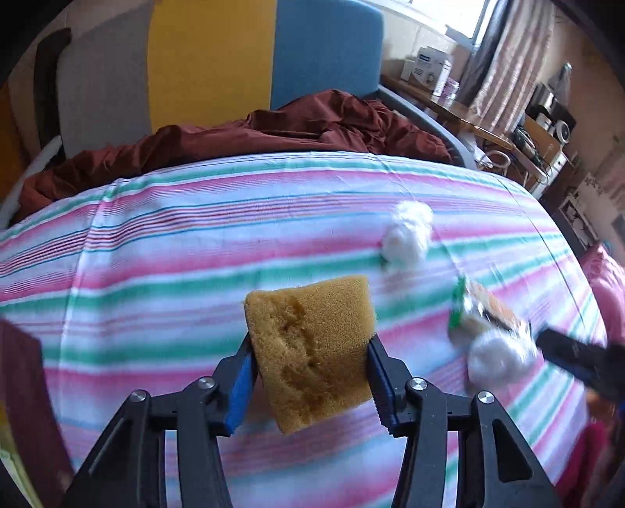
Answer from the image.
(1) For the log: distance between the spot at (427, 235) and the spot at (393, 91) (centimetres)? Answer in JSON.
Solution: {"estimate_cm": 99.0}
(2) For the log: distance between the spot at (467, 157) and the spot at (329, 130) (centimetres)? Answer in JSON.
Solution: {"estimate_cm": 38.0}
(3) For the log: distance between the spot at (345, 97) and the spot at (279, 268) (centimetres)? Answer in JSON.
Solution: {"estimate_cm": 39.6}
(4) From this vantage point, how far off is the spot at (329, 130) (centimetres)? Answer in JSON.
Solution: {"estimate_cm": 34.7}
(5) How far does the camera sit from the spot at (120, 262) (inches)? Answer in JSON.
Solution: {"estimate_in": 6.0}
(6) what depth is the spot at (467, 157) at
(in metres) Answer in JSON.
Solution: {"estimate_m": 0.453}
